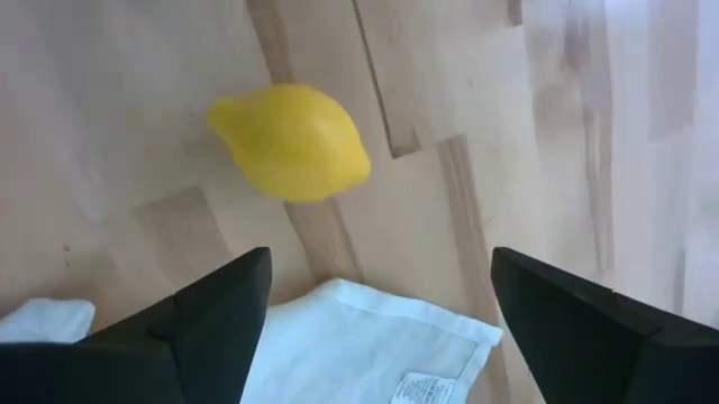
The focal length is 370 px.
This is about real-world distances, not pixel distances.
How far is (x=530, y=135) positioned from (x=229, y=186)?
163mm

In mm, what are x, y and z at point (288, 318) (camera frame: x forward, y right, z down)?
(168, -32, 54)

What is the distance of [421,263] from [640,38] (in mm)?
187

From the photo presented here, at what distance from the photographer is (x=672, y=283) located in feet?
0.933

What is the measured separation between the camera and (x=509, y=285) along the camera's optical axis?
0.098 metres

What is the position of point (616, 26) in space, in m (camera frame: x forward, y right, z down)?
(0.206, 0.147, -0.100)

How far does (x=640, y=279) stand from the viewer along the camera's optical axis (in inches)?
10.65

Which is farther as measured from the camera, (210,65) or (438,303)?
(438,303)

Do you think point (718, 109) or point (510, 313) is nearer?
point (510, 313)

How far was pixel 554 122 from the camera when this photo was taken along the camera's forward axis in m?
0.209

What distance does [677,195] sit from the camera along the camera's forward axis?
26.0cm

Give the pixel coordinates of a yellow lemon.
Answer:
(290, 141)

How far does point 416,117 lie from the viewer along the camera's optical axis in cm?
18.0

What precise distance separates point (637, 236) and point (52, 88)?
1.120 ft

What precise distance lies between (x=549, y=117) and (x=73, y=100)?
22.7 centimetres

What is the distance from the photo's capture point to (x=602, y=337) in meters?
0.067

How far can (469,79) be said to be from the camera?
185 millimetres
